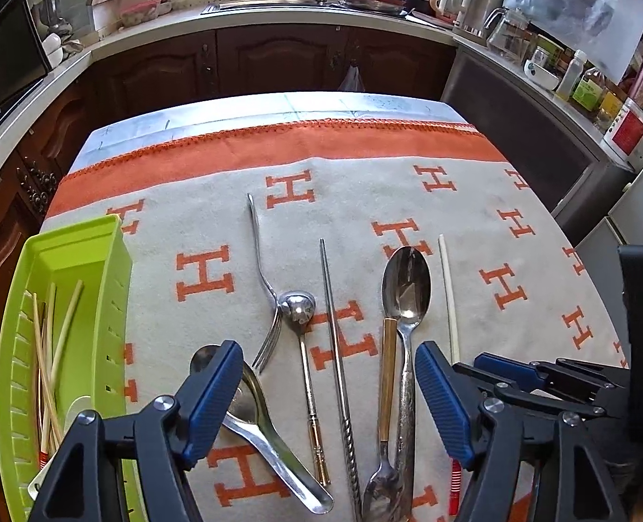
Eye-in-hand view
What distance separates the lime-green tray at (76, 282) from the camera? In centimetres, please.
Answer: approximately 19.1 centimetres
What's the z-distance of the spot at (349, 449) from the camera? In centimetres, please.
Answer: approximately 15.5 centimetres
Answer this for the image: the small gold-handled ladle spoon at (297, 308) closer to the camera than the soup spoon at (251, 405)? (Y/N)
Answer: N
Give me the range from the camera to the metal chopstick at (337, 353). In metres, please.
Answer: approximately 0.190 metres
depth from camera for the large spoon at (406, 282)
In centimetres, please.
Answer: approximately 20.9 centimetres
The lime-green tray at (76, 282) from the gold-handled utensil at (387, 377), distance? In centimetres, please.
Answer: approximately 27.0 centimetres
